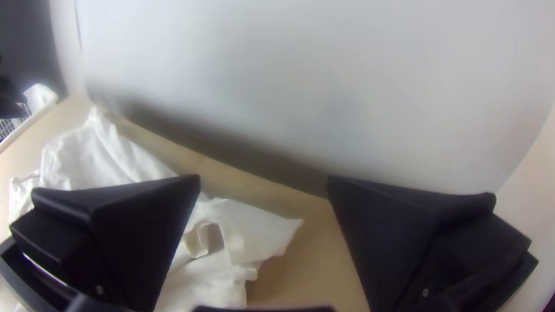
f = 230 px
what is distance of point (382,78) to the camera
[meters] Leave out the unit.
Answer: 0.412
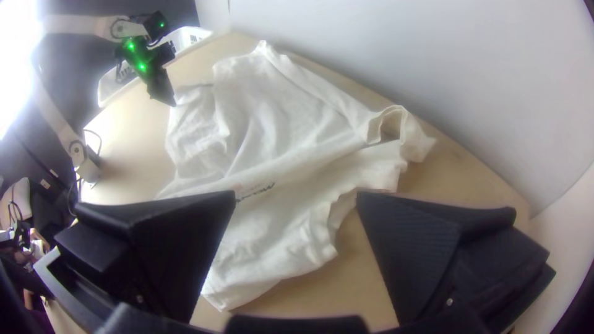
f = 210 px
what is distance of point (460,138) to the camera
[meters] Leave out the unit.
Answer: 0.563
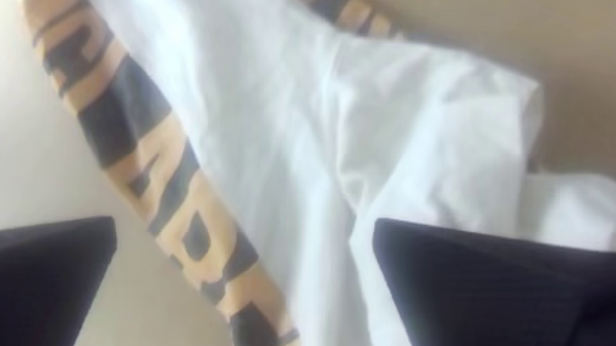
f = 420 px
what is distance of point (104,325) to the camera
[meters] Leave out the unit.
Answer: 0.271
